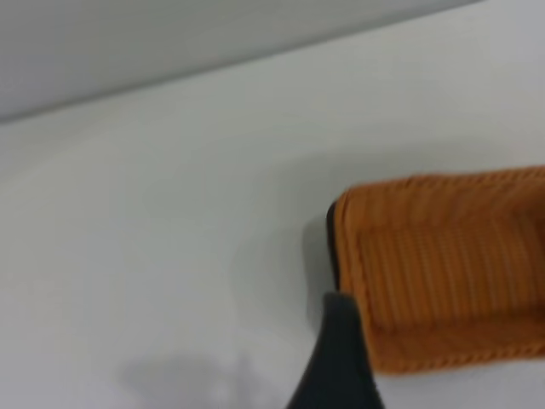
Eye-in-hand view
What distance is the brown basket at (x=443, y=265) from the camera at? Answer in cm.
61.6 centimetres
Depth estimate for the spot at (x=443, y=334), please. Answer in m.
0.572 metres
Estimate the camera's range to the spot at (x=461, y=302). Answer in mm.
604 millimetres
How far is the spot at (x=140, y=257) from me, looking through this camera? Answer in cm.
65.0 centimetres
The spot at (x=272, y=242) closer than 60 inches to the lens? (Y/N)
Y
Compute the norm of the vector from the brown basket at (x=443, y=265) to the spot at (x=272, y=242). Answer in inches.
8.3 inches
